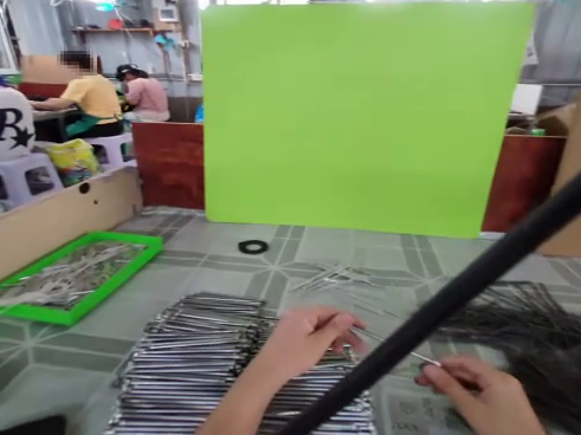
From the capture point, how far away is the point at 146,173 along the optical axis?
883 millimetres

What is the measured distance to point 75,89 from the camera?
265.5cm

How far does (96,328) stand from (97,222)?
34.0 cm

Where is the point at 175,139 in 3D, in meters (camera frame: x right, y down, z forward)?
(-0.260, -0.236, 0.810)

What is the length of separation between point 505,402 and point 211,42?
830 mm

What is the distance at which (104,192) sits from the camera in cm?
78.1

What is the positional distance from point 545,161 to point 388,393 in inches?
25.12

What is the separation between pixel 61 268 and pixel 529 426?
678 mm

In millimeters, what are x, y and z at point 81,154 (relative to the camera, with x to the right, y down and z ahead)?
(-1566, -635, 2707)

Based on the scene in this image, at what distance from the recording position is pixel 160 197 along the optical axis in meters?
0.93

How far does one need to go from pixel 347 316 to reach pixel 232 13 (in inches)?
28.62

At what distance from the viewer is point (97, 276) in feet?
2.09

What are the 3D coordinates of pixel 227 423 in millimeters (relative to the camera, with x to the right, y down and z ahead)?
(-52, 220, 339)

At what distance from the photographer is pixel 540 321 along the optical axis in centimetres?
54.9

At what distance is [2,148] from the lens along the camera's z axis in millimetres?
2235

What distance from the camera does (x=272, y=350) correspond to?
1.241 feet

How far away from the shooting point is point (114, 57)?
3527 mm
